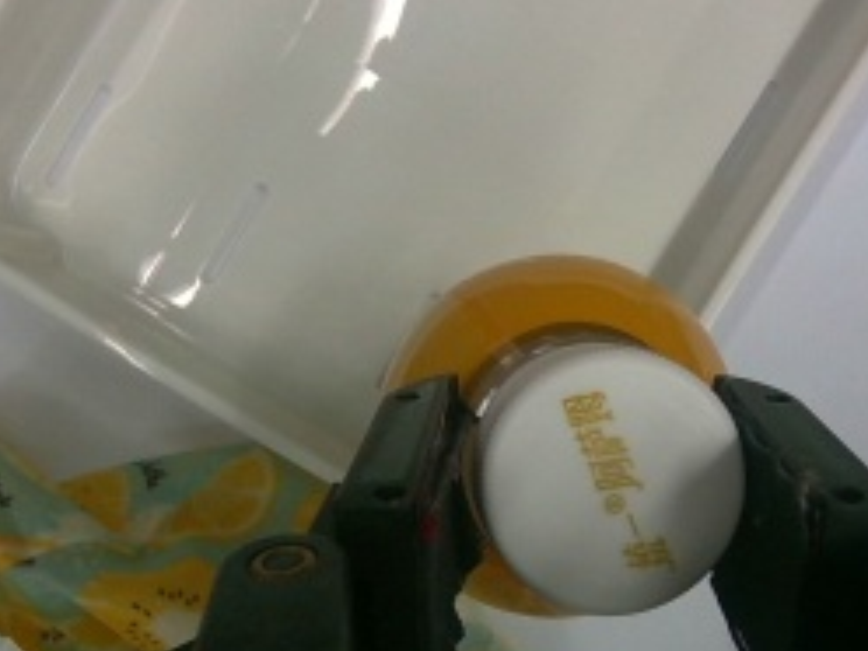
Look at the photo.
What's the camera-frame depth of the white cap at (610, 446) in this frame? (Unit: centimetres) 8.9 cm
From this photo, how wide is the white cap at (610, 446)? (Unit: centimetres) 3.1 cm
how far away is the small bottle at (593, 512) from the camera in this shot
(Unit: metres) 0.090 m
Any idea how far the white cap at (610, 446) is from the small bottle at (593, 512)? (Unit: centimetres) 0.8 cm
